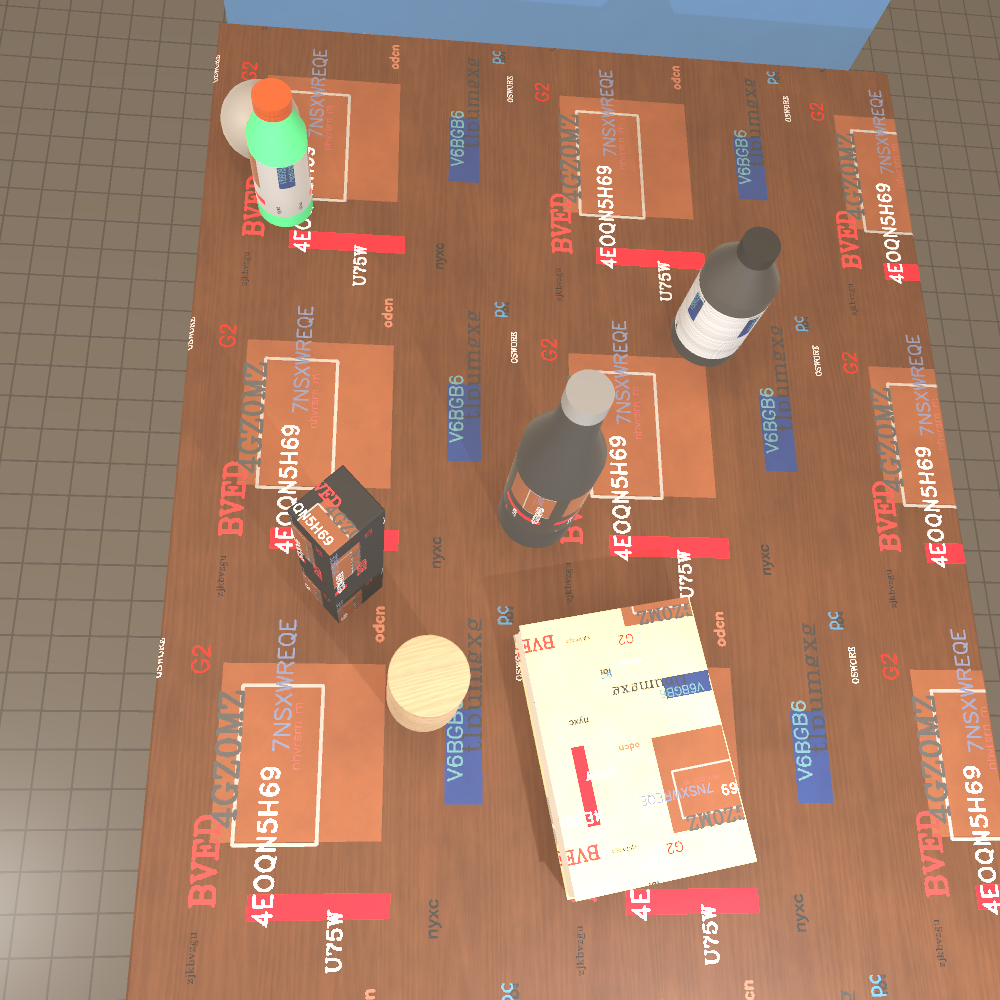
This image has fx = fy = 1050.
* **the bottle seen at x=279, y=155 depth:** 32 inches
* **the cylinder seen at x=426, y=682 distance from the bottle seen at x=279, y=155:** 17 inches
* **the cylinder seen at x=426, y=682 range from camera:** 28 inches
